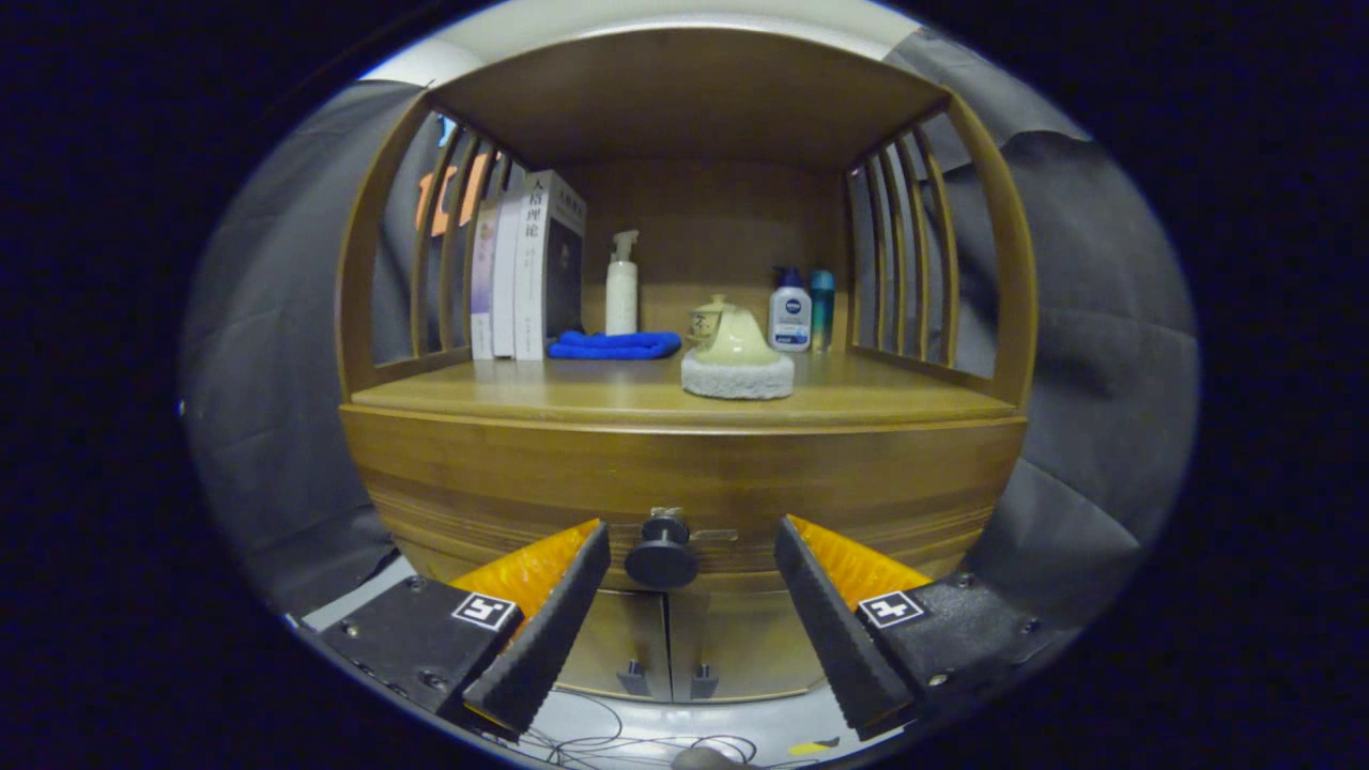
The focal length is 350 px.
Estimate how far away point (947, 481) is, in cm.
18.0
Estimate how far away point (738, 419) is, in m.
0.17
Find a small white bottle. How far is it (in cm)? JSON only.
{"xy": [620, 290], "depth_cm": 45.3}
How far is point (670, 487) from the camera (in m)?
0.18
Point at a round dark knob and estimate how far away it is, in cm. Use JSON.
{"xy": [663, 565], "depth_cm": 15.0}
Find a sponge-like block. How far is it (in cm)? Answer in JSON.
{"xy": [714, 381], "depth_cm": 20.2}
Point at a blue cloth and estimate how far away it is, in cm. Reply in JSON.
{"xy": [639, 345], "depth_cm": 37.3}
